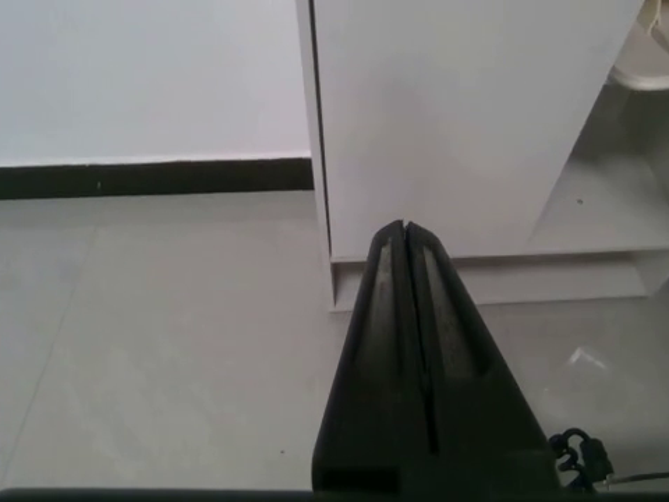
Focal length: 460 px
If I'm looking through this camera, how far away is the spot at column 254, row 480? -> 491 millimetres
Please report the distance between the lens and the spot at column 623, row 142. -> 584 millimetres
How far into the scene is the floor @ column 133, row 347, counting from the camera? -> 587 millimetres
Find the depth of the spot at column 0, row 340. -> 601 millimetres
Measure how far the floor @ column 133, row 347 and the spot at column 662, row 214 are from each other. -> 670 millimetres
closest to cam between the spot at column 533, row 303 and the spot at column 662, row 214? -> the spot at column 662, row 214
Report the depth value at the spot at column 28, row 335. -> 604 millimetres
